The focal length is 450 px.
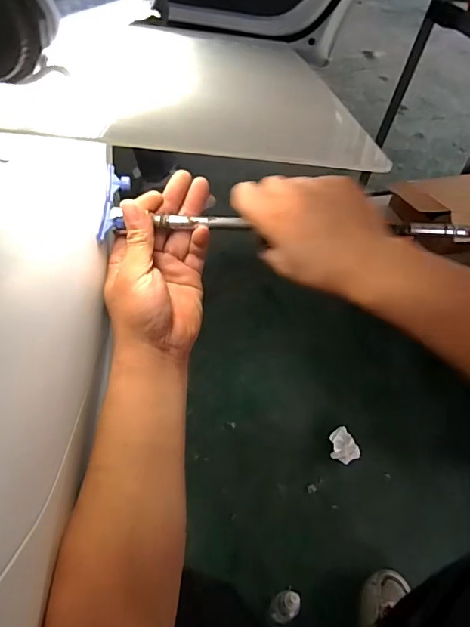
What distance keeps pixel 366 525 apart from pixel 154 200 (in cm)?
80.3

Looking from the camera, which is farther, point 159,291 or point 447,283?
point 159,291

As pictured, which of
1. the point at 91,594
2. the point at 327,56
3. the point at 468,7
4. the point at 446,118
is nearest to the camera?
the point at 91,594

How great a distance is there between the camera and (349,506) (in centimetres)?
93.2

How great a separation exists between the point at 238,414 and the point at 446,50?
7.413 feet

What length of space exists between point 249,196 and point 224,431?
73.4cm

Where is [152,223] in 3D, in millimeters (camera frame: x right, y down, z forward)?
(-72, -77, 389)

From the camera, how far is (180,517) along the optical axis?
366 mm

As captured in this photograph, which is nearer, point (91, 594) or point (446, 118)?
point (91, 594)

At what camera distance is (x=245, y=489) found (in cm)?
96.1

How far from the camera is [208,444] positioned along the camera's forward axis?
990mm

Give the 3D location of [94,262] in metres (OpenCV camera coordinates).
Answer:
(-0.122, -0.044, 0.390)

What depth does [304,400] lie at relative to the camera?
1119 mm

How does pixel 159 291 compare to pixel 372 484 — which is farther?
pixel 372 484

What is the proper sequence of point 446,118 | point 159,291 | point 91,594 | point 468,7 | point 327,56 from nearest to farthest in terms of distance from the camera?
point 91,594 → point 159,291 → point 468,7 → point 327,56 → point 446,118

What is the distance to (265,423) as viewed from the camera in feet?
3.477

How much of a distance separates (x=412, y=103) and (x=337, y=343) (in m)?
1.818

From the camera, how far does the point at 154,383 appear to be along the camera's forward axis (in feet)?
1.220

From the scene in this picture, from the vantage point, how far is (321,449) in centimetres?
100.7

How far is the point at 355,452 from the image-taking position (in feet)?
3.264

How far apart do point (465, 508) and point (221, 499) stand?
1.883 ft

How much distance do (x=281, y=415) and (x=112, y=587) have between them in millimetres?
794

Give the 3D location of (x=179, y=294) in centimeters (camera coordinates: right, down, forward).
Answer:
(-5.1, -1.7, 41.2)
